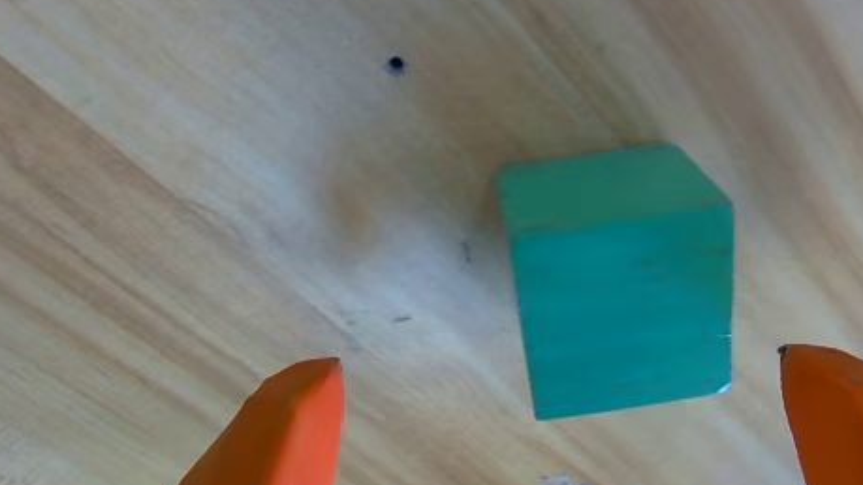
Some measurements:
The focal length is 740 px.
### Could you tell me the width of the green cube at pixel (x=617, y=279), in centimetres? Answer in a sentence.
From the image, the width of the green cube at pixel (x=617, y=279) is estimated at 4.0 centimetres.

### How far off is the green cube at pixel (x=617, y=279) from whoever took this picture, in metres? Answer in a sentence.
The green cube at pixel (x=617, y=279) has a depth from the camera of 0.134 metres.

